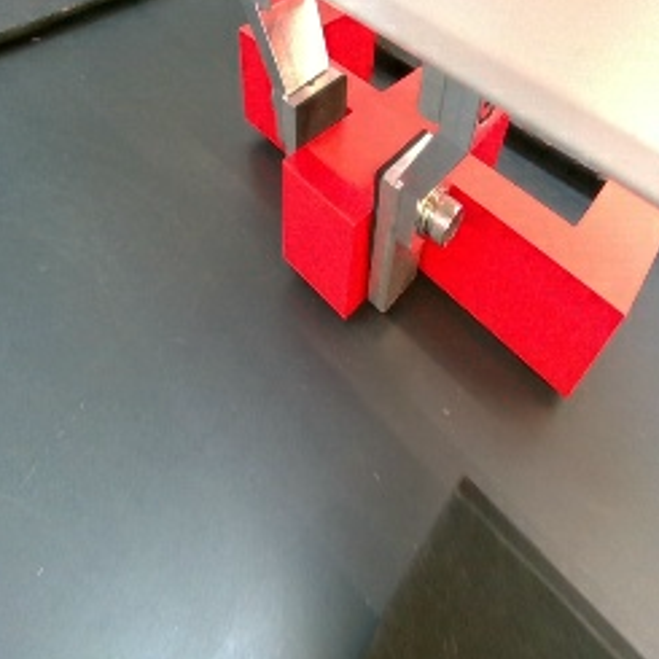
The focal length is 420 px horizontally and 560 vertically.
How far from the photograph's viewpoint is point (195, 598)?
0.101 metres

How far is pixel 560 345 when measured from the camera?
0.136 m

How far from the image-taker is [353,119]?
6.07 inches

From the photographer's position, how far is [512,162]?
200 millimetres

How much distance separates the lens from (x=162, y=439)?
0.121 metres

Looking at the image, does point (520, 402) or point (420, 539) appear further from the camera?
point (520, 402)

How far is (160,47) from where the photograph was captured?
9.17 inches

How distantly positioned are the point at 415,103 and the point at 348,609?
13.6cm

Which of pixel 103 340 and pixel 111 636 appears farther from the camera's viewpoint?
pixel 103 340

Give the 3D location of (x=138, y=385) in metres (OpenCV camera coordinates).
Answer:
(-0.059, 0.013, 0.128)

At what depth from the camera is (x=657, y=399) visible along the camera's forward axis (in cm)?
14.0

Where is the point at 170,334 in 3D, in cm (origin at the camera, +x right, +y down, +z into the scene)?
(-5.3, 0.1, 13.9)

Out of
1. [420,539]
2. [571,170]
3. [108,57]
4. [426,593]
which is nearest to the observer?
[426,593]

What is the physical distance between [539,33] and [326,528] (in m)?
0.094

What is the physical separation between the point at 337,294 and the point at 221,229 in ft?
0.171

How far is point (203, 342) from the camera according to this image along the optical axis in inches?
5.43

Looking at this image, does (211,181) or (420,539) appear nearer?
(420,539)

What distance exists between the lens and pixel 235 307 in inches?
5.76

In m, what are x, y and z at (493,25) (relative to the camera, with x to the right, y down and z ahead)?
(0.025, -0.035, 0.064)

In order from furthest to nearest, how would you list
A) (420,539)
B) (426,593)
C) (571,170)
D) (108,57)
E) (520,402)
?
(108,57)
(571,170)
(520,402)
(420,539)
(426,593)

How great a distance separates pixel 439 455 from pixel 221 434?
0.064 m

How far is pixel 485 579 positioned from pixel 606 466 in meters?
0.074
